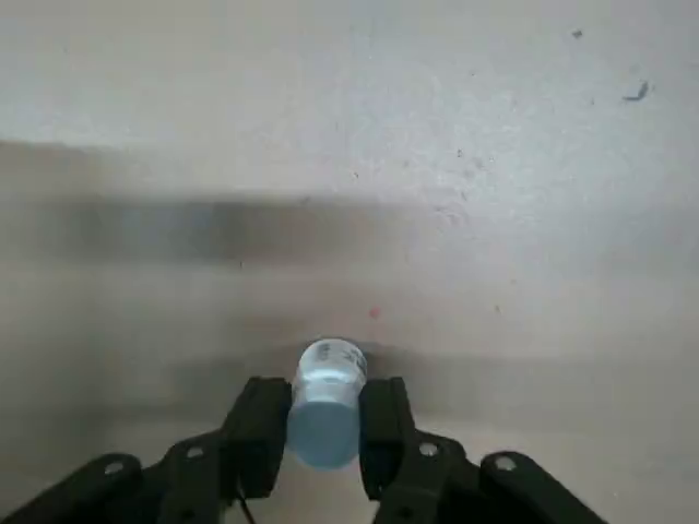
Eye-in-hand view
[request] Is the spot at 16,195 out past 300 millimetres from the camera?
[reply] No.
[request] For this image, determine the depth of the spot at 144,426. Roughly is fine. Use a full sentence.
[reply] The spot at 144,426 appears at a camera distance of 208 millimetres.
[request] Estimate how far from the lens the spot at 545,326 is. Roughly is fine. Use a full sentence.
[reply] In camera coordinates, the spot at 545,326 has a depth of 197 millimetres.
